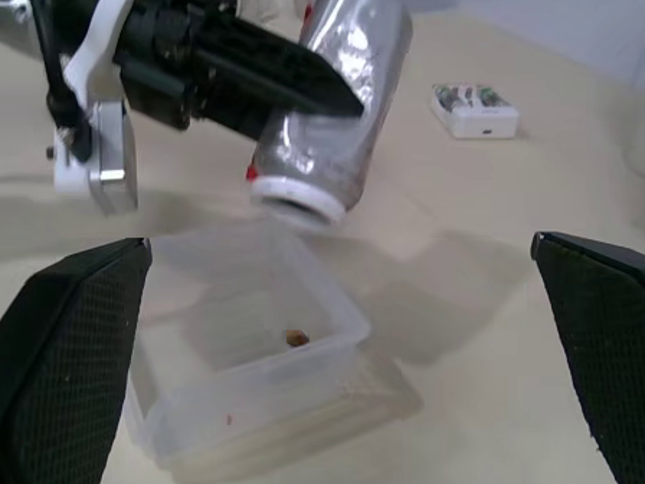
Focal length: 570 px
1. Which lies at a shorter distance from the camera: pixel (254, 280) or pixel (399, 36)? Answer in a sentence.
The closer one is pixel (399, 36).
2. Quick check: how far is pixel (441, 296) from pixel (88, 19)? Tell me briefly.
Somewhere around 9.4 inches.
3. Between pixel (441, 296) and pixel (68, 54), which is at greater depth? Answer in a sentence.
That's pixel (441, 296).
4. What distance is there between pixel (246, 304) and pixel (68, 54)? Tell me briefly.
Just about 6.2 inches.
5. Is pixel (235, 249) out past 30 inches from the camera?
No
